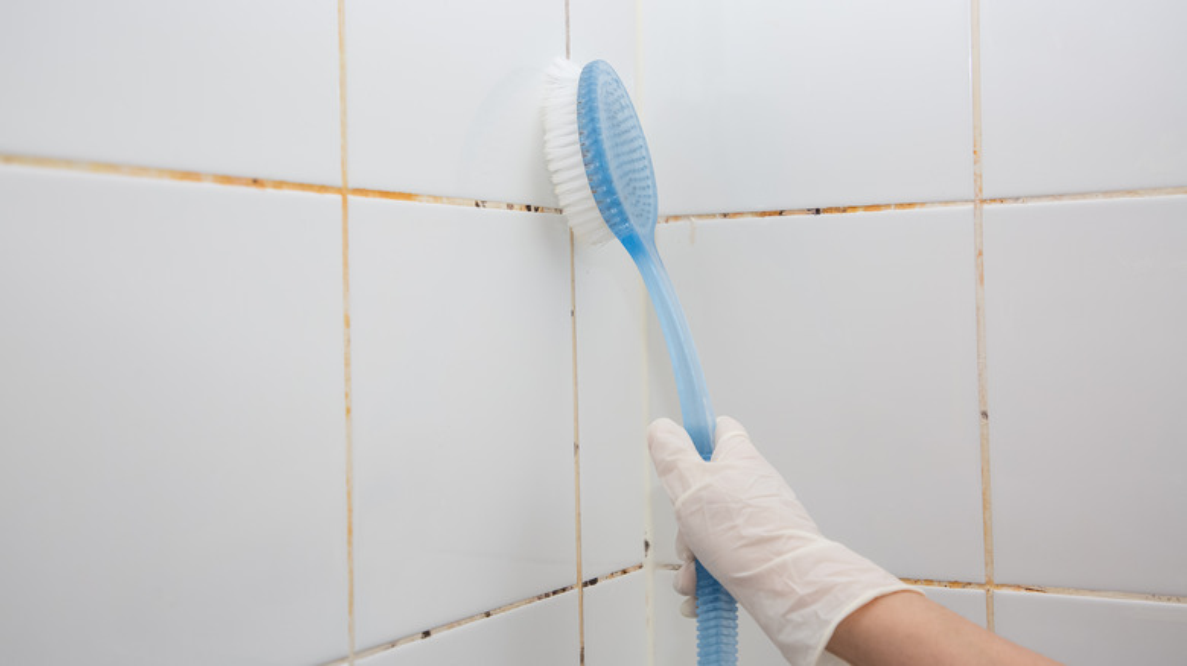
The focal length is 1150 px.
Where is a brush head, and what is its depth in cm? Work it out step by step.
Pixel: (597, 154)
Edge pixels: (572, 63), (620, 239)
Size in pixels = √((620 − 572)² + (239 − 63)²) = 182 px
Real size ≈ 9.4 cm
Depth = focal length × real size / size in pixels = 1150 × 9.4 / 182 = 59.4 cm
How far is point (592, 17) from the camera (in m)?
0.65
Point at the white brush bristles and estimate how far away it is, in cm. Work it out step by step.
Pixel: (569, 154)
Edge pixels: (553, 63), (586, 242)
Size in pixels = √((586 − 553)² + (242 − 63)²) = 182 px
Real size ≈ 9.5 cm
Depth = focal length × real size / size in pixels = 1150 × 9.5 / 182 = 60.0 cm
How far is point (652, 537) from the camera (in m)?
0.69
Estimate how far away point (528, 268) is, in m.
0.60
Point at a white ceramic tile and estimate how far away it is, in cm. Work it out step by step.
Pixel: (457, 412)
Edge pixels: (454, 619), (460, 209)
Size in pixels = √((460 − 454)² + (619 − 209)²) = 410 px
Real size ≈ 20.0 cm
Depth = focal length × real size / size in pixels = 1150 × 20.0 / 410 = 56.1 cm
